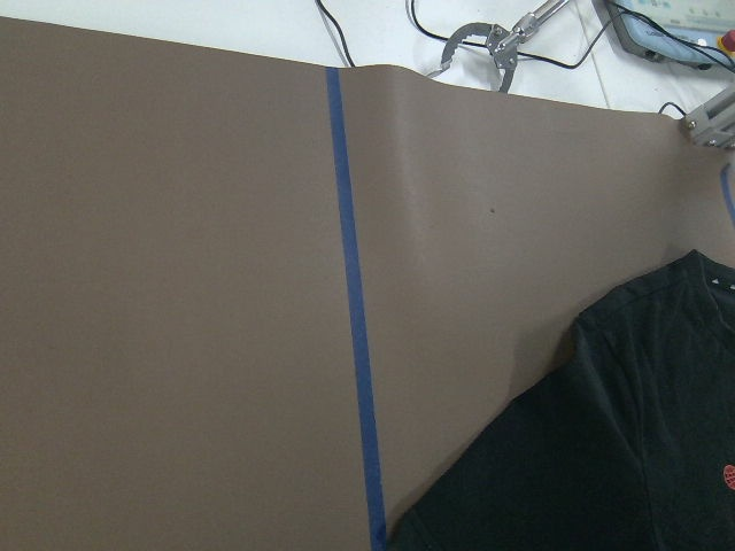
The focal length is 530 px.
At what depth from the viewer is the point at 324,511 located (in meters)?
0.297

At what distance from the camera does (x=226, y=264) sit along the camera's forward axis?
328mm

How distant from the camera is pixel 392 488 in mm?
315

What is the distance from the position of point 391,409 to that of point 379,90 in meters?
0.244

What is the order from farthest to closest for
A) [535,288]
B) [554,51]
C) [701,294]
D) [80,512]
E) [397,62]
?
[554,51]
[397,62]
[701,294]
[535,288]
[80,512]

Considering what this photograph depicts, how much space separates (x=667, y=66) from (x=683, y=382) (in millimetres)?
540

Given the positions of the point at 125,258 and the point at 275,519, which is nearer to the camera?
the point at 275,519

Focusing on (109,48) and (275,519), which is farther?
(109,48)

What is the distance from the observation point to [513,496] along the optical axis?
0.336 metres

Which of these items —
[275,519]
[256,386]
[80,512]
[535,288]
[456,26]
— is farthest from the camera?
[456,26]

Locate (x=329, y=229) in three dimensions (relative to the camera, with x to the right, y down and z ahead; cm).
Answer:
(-2.6, -3.4, 36.1)

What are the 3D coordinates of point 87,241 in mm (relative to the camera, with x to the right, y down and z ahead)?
(-160, -21, 305)

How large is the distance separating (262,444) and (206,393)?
0.140 feet

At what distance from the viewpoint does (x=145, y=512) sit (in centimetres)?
26.8

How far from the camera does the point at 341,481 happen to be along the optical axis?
30.6 cm

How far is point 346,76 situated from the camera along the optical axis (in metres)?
0.412

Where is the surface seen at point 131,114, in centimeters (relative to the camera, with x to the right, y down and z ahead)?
(-15.1, -10.5, 34.2)

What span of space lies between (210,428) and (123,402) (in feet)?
0.156

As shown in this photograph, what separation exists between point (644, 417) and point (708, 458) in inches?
2.49

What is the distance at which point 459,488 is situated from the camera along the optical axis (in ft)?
1.072

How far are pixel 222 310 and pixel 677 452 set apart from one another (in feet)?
1.114

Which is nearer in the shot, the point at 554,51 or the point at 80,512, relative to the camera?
the point at 80,512

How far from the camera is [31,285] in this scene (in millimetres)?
287
